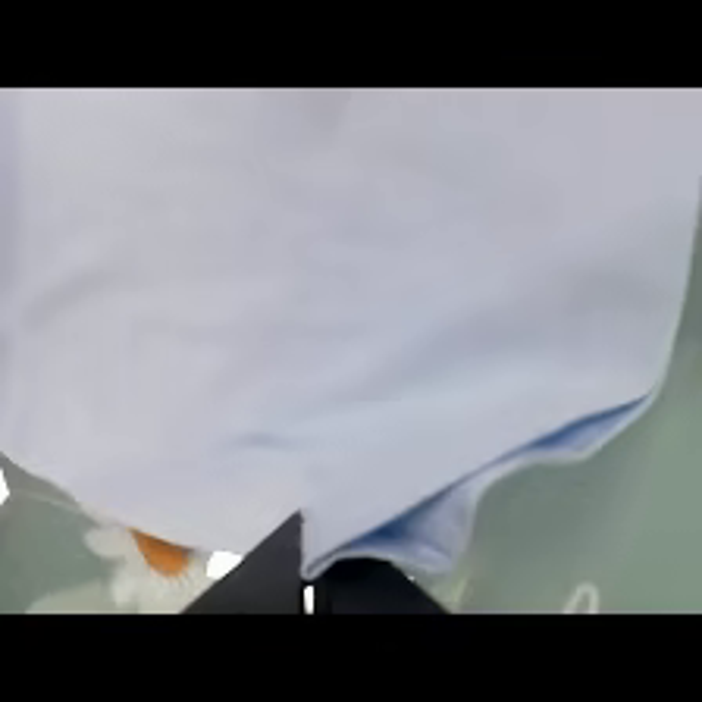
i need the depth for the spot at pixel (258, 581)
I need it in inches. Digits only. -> 6
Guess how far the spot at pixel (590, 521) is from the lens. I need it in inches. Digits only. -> 7
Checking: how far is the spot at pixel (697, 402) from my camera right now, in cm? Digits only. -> 17
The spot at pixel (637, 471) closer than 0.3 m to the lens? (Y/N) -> Y
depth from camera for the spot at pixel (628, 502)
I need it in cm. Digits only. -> 18
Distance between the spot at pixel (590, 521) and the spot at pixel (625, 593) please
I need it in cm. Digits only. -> 2
